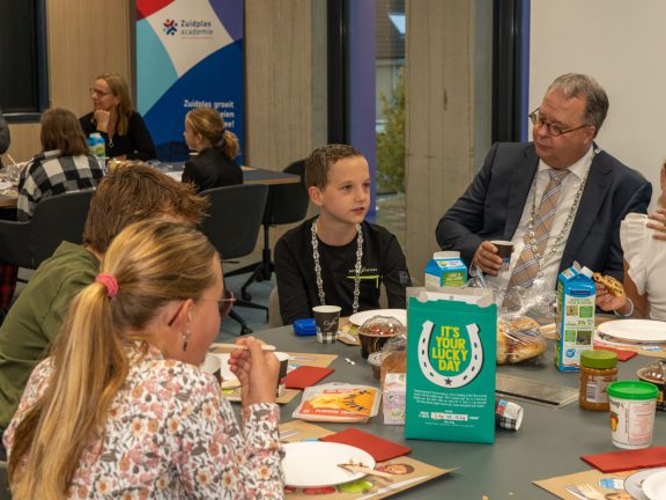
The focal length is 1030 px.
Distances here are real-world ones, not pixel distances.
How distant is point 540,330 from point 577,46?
2658 millimetres

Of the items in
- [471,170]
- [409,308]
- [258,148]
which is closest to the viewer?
[409,308]

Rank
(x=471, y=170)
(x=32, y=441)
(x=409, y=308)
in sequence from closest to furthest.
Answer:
(x=32, y=441) → (x=409, y=308) → (x=471, y=170)

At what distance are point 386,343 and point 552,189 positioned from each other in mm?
1535

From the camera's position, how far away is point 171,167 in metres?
6.66

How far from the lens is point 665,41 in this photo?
178 inches

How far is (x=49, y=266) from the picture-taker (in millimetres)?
2409

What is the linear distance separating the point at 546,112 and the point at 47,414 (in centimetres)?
252

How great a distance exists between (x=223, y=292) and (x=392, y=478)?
448mm

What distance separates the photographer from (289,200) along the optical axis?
6625 mm

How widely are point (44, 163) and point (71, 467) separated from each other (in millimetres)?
3869

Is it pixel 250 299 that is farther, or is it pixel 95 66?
pixel 95 66

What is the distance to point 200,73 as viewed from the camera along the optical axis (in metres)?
7.99

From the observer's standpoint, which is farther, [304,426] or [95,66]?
[95,66]

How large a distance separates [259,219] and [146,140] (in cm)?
170

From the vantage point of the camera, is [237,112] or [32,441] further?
[237,112]

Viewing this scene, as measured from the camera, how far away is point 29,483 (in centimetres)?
161

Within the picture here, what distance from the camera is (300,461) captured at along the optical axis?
74.7 inches

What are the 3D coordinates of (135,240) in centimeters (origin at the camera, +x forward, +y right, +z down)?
(170, -33, -2)

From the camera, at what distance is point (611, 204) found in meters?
3.62

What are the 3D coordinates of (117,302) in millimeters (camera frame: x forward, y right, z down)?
(1675, -351, 86)

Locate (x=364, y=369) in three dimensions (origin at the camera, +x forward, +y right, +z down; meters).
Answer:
(2.53, 0.08, 0.29)

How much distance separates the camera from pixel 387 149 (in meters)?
7.35
